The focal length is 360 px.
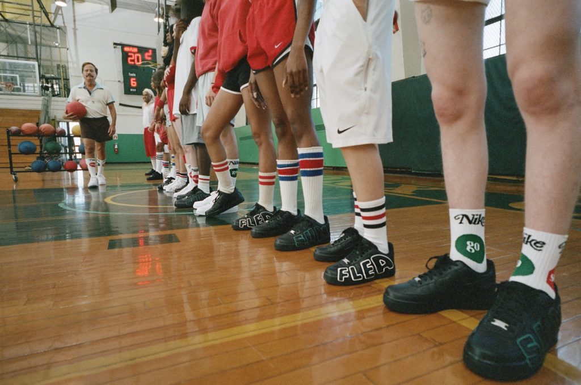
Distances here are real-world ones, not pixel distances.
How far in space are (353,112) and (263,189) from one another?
3.44 feet

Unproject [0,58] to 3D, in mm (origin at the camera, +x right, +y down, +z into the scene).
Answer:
(-10412, -4813, 13102)

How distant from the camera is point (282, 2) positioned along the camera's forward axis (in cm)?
164

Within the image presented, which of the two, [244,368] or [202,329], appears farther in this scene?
[202,329]

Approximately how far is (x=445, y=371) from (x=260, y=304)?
20.0 inches

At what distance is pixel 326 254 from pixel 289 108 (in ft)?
2.24

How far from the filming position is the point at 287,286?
3.84ft

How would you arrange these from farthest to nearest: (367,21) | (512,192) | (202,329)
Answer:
(512,192), (367,21), (202,329)

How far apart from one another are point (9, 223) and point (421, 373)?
9.03ft

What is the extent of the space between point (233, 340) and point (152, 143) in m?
7.17

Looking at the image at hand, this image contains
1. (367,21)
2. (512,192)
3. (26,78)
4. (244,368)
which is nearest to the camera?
(244,368)

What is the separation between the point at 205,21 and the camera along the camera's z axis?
2525 mm

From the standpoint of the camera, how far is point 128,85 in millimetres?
14055

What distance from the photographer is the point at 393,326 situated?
88 centimetres

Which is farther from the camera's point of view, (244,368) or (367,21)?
(367,21)

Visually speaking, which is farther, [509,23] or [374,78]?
[374,78]

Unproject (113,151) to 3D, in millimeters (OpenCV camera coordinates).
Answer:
(-6944, -1605, 14320)

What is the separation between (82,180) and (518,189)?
6.60 meters

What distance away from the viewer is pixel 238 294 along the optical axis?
1.11 m

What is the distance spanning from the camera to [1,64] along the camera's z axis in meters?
13.1

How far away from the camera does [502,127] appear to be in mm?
4297

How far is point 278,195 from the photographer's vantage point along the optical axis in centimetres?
382

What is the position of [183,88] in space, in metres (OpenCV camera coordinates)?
(-0.92, -0.90, 3.12)
